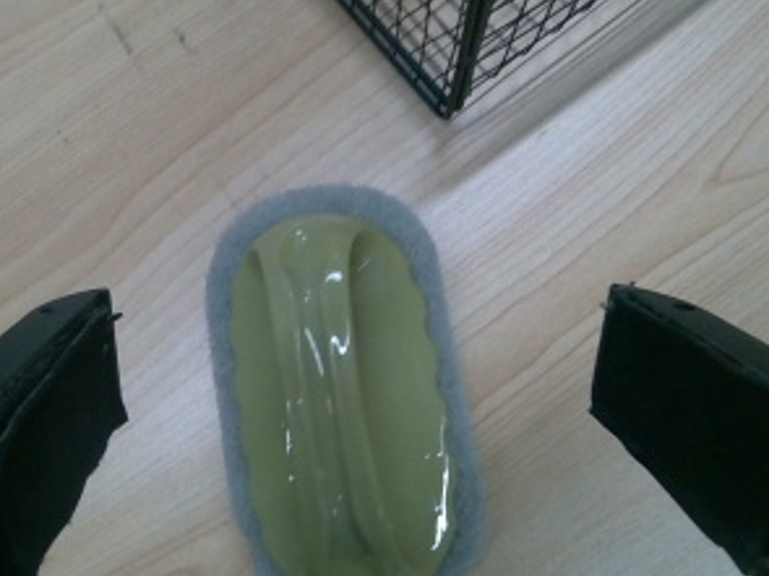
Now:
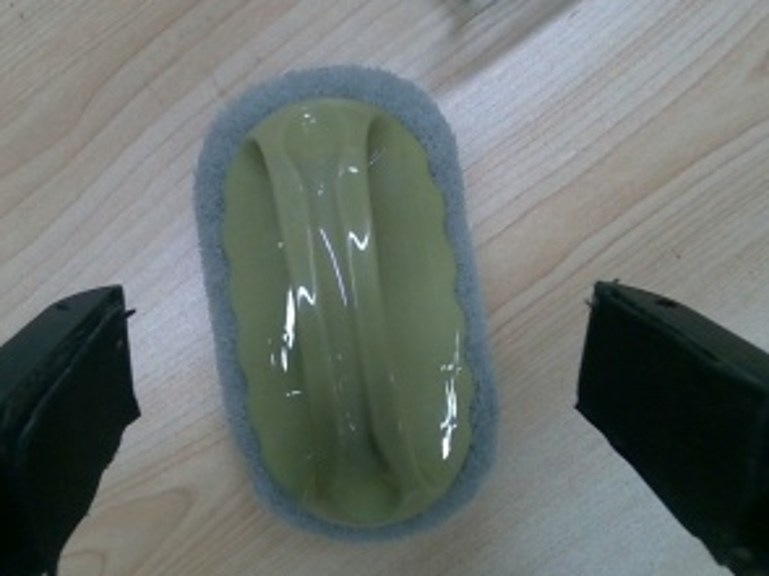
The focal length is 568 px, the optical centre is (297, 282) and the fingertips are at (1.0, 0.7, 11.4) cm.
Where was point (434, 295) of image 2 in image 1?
[415, 389]
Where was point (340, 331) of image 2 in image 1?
[324, 424]
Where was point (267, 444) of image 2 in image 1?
[266, 526]
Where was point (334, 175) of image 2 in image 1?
[320, 284]
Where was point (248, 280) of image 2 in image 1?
[249, 374]
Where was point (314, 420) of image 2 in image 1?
[304, 506]
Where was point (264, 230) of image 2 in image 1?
[261, 330]
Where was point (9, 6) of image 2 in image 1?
[56, 133]
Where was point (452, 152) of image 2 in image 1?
[432, 258]
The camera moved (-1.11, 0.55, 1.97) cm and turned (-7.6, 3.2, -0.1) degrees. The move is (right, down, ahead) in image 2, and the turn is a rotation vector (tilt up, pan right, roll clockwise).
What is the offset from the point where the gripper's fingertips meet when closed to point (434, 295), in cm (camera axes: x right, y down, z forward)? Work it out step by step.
Match in image 1: (415, 389)
Lens distortion: small
Corrected for the turn = (415, 389) rotated by (7.6, -3.2, 0.1) degrees = (381, 312)
Disparity in x = 381 - 434 = -53 px
Pixels from centre = 381 - 297 = 84 px
Depth = (focal length * move right - pixels from centre * move ahead) / disparity = (568 * (-1.11) - 84 * 1.97) / (-53) = (-630.48 - 165.48) / (-53) = -795.96 / (-53) = 15.0 cm
Right of the camera = (x - centre x) * depth / focal length = (434 - 297) * 15.0 / 568 = 3.6 cm
Down from the camera = (y - centre y) * depth / focal length = (295 - 282) * 15.0 / 568 = 0.3 cm
Offset = (right, down, depth) - fingertips = (3.6, 0.3, 15.0) - (1.0, 0.7, 11.4) = (2.6, -0.4, 3.6) cm
Would the fingertips close on that exact spot? no
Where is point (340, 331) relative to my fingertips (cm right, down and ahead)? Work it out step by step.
Match in image 1: (324, 424)
Lens distortion: small
Corrected for the turn = (324, 424) rotated by (7.6, -3.2, 0.1) degrees = (292, 346)
Disparity in x = 292 - 340 = -48 px
Pixels from centre = 292 - 297 = -5 px
Depth = (focal length * move right - pixels from centre * move ahead) / disparity = (568 * (-1.11) - (-5) * 1.97) / (-48) = (-630.48 - (-9.85)) / (-48) = -620.63 / (-48) = 12.9 cm
Right of the camera = (x - centre x) * depth / focal length = (340 - 297) * 12.9 / 568 = 1.0 cm
Down from the camera = (y - centre y) * depth / focal length = (331 - 282) * 12.9 / 568 = 1.1 cm
Offset = (right, down, depth) - fingertips = (1.0, 1.1, 12.9) - (1.0, 0.7, 11.4) = (0.0, 0.4, 1.5) cm
Would the fingertips close on that exact spot? maybe
